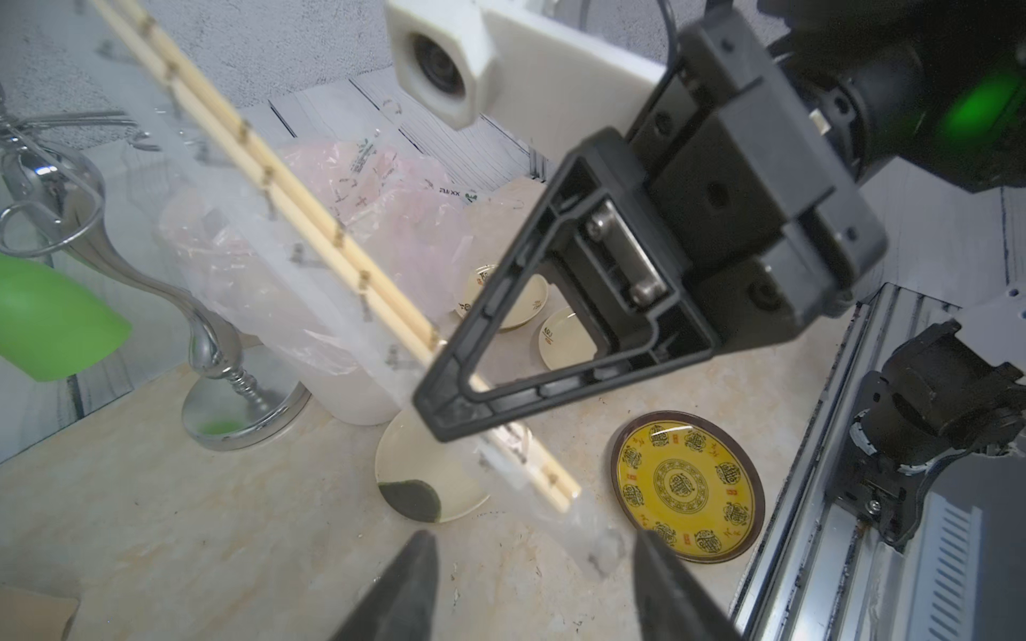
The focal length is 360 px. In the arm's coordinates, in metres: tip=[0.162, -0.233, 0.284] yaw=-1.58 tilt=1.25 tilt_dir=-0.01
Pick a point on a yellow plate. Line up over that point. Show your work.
Yellow plate: pixel (685, 477)
Where the gripper would land: below the image
Offset right in the image ≈ 0.165 m
Offset up in the image ≈ 0.138 m
Image right, in the arm's axes = (cos(yaw), sin(yaw)) = (cos(-1.58), sin(-1.58)) = (-0.009, -1.000)
Image up, in the arm's axes = (-sin(yaw), cos(yaw)) = (1.000, -0.009)
Move = offset right × image right + offset up × image up = 0.165 × (-0.009, -1.000) + 0.138 × (1.000, -0.009) = (0.137, -0.166) m
New position = tip + move = (0.162, -0.233) + (0.137, -0.166) = (0.299, -0.399) m
Distance to move = √(0.137² + (-0.166)²) = 0.215 m
Lined up before moving (within 0.02 m)? 0.215 ≥ 0.02, so no
